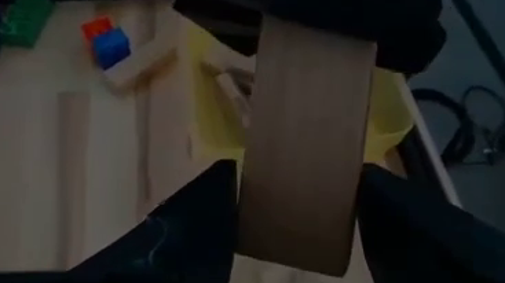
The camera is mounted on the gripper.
Question for the scene: gripper goes 0.74 metres ahead in its facing direction — is the small blue brick at (110, 44) still beyond it? Answer yes or no.
No
gripper to the small blue brick at (110, 44): go left or go right?
Looks like left.
